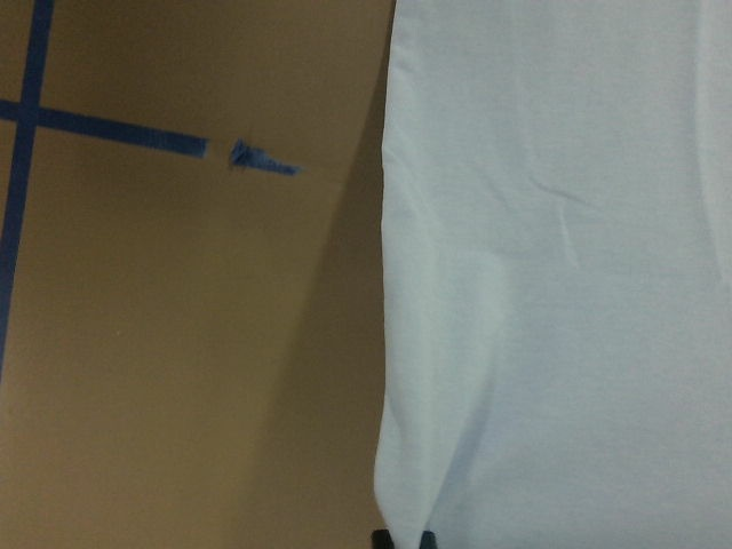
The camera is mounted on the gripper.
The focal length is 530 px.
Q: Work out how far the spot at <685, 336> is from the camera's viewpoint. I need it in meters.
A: Maybe 0.255 m.
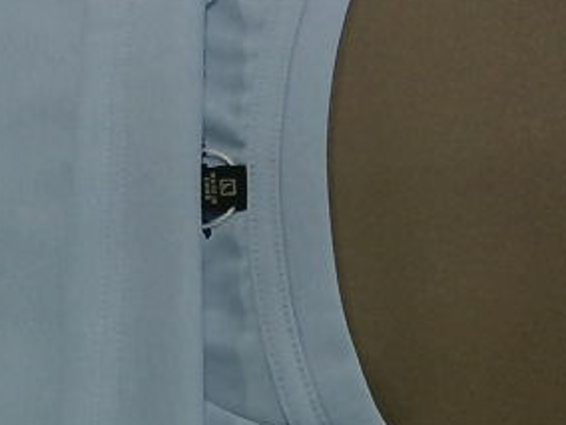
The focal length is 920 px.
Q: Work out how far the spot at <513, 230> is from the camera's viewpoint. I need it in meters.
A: Maybe 0.267 m.
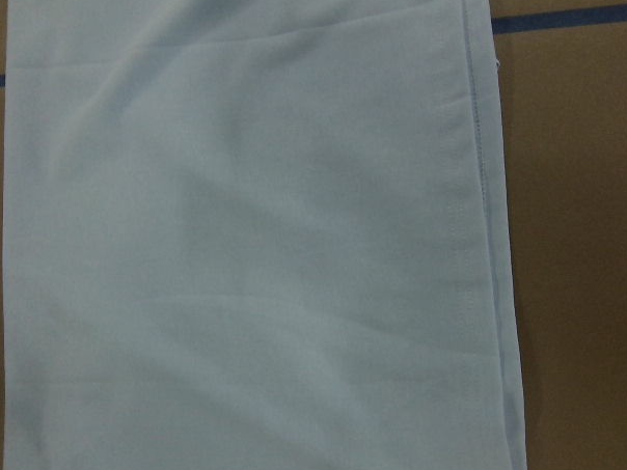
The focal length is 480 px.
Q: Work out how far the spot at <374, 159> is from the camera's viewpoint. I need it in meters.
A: Maybe 0.293 m.
